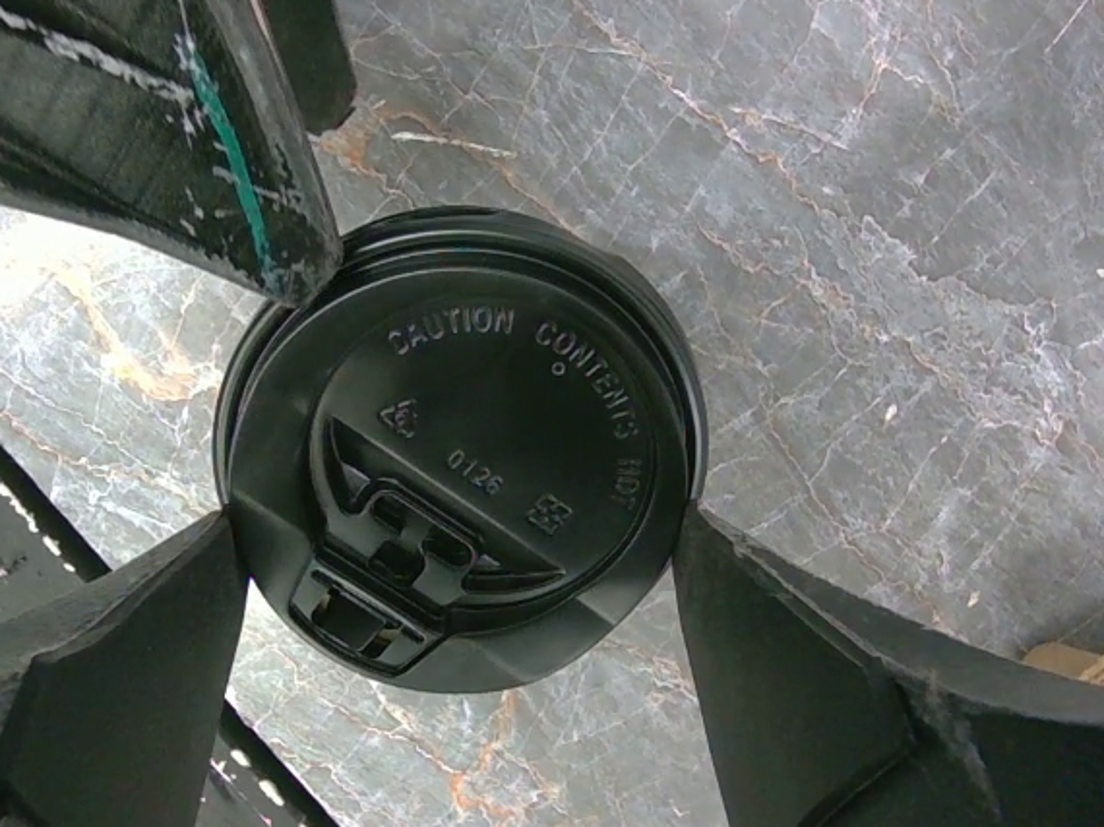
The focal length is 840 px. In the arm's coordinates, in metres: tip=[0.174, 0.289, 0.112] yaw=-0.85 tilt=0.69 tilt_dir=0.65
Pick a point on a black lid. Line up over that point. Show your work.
Black lid: pixel (463, 450)
Spot straight below the gripper: (459, 526)
Offset right in the image ≈ 0.000 m
Offset up in the image ≈ 0.016 m
Image right, in the arm's axes = (cos(yaw), sin(yaw)) = (cos(-0.85), sin(-0.85)) = (0.660, -0.751)
Image up, in the arm's axes = (-sin(yaw), cos(yaw)) = (0.751, 0.660)
Move = offset right × image right + offset up × image up = 0.000 × (0.660, -0.751) + 0.016 × (0.751, 0.660) = (0.012, 0.011) m
Goal = tip + move = (0.174, 0.289) + (0.012, 0.011) = (0.186, 0.300) m
Distance to move = √(0.012² + 0.011²) = 0.016 m
Lined up already (within 0.02 m)? 0.016 < 0.02, so yes
